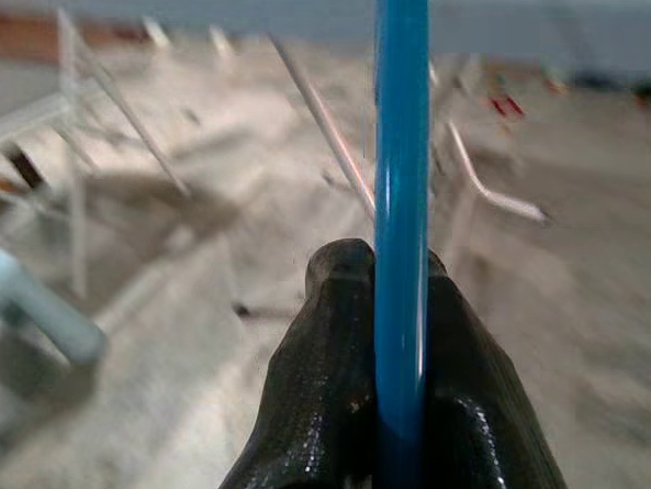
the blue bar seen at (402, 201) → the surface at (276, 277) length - 101.6 centimeters.
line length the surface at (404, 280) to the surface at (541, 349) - 93.0 centimeters.
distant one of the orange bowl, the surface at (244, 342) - Not in frame.
